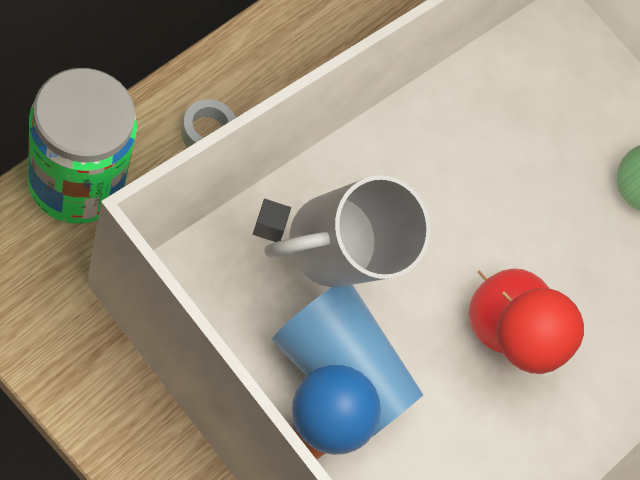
estimated depth of the point at (121, 246) (centimeters)	78
the point at (441, 300) z distance from camera (centimeters)	99
the mug @ (368, 233) depth from viewpoint (centimeters)	89
the ball @ (336, 409) camera depth (centimeters)	81
camera distance difference the point at (544, 7) vs the cup @ (349, 344) (centimeters)	27
front-most of the point at (331, 433), the point at (450, 54)	point at (331, 433)
the jar @ (79, 143) depth estimate (centimeters)	82
